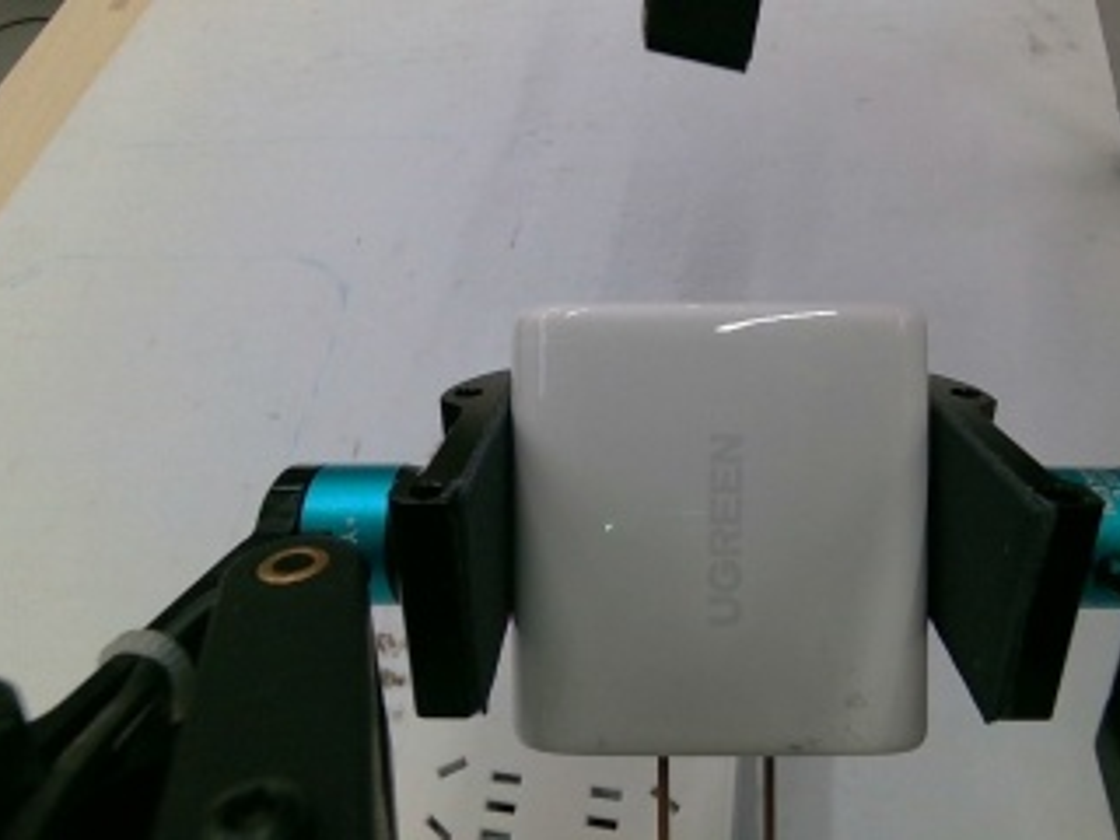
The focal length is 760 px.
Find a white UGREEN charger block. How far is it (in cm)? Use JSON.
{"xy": [719, 428], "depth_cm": 9.0}
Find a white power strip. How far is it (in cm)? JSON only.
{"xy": [484, 789], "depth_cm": 18.5}
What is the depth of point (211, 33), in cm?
41.0
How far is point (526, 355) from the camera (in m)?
0.09
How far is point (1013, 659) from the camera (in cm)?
7.7
